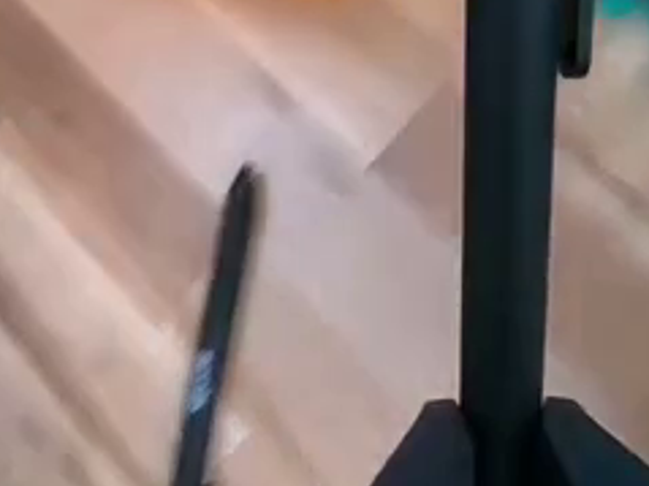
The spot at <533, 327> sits 0.094 m from the camera.
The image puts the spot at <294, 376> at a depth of 0.281 m.
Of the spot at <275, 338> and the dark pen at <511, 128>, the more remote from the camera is the spot at <275, 338>.
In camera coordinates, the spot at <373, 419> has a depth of 0.269 m.
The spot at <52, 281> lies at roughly 0.320 m from the camera.
